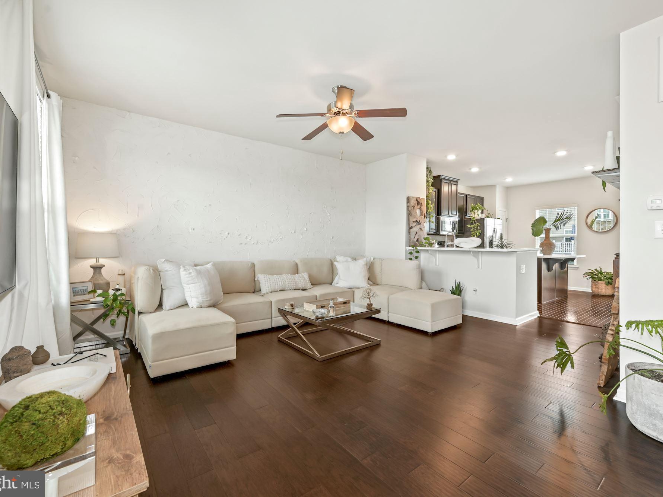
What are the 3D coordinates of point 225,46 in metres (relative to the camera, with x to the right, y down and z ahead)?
(-0.85, -1.61, 2.52)

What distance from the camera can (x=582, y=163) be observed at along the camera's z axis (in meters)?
5.96

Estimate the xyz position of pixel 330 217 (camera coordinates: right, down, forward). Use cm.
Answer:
(-2, -56, 569)

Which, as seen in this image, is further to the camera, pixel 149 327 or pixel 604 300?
pixel 604 300

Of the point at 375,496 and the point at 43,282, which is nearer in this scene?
the point at 375,496

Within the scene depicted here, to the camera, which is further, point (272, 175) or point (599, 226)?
point (599, 226)

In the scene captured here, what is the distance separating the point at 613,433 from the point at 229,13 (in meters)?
3.65

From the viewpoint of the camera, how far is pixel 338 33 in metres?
2.34

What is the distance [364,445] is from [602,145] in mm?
5668

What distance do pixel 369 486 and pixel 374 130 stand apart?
3952mm

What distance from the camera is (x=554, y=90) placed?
3157mm

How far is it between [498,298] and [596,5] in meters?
3.43

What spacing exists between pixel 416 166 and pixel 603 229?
4.99 meters

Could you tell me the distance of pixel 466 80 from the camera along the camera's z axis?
2.98 metres

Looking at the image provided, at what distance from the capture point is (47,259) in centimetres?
236

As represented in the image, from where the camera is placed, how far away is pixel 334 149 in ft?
17.0

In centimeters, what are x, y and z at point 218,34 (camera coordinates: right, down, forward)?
(-86, -162, 238)

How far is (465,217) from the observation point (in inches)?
298

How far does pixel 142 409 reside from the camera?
7.17 ft

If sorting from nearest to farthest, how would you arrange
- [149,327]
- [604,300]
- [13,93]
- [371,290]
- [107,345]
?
[13,93]
[149,327]
[107,345]
[371,290]
[604,300]

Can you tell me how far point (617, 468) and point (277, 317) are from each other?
3299 millimetres

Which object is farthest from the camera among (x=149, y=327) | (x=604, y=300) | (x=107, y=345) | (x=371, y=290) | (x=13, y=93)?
(x=604, y=300)

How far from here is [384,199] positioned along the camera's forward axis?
5.87 m
